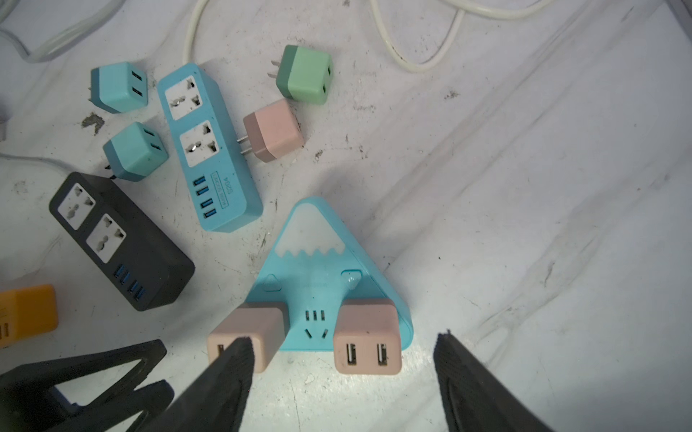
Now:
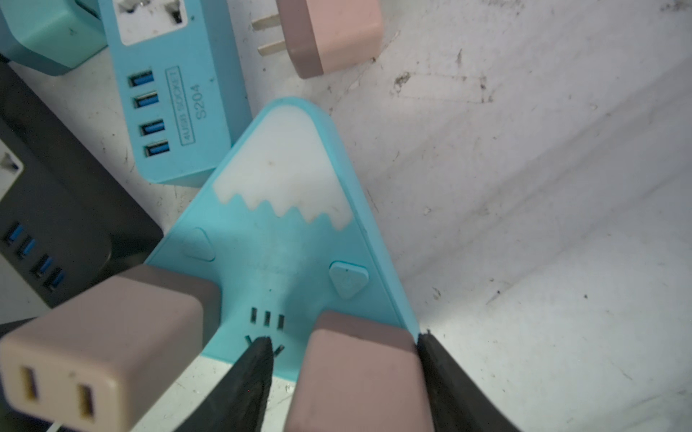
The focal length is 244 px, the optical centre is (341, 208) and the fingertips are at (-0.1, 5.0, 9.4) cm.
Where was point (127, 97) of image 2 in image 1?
[193, 191]
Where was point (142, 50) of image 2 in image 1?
[198, 167]
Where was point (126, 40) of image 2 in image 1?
[190, 165]
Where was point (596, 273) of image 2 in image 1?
[442, 243]
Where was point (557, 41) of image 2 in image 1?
[396, 122]
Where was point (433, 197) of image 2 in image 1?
[344, 213]
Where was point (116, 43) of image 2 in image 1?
[185, 167]
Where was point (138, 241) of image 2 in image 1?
[183, 268]
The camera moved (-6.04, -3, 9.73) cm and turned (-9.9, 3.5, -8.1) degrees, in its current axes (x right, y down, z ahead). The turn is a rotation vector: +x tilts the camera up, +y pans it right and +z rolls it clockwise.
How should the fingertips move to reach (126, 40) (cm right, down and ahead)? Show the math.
In image 1: (190, 165)
Lens distortion: small, but non-square pixels can throw off triangulation
Estimated depth ≈ 11.3 cm
Right of the camera ≈ -10.0 cm
Down from the camera ≈ -7.3 cm
From the fingertips = (right, down, depth) − fingertips = (-10.0, -7.3, 11.3) − (-0.1, 5.0, 9.4) = (-9.9, -12.3, 1.9) cm
Would the fingertips close on that exact spot? no
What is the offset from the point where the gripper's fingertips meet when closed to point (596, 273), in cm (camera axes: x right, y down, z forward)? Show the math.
In image 1: (442, 243)
Lens distortion: small
Corrected for the turn = (442, 243) rotated by (9.9, -3.5, 8.1) degrees = (421, 213)
Shift in x = 421 − 596 = -175 px
Pixels from centre = 421 − 341 = 80 px
Depth = (focal length × move right − pixels from centre × move ahead) ÷ shift = (244 × (-6.04) − 80 × 9.73) ÷ (-175) = (-1473.76 − 778.4) ÷ (-175) = -2252.16 ÷ (-175) = 12.9 cm
Right of the camera = (x − centre x) × depth ÷ focal length = (596 − 341) × 12.9 ÷ 244 = 13.5 cm
Down from the camera = (y − centre y) × depth ÷ focal length = (273 − 208) × 12.9 ÷ 244 = 3.4 cm
From the fingertips = (right, down, depth) − fingertips = (13.5, 3.4, 12.9) − (-0.1, 5.0, 9.4) = (13.6, -1.6, 3.5) cm
Would the fingertips close on that exact spot? no
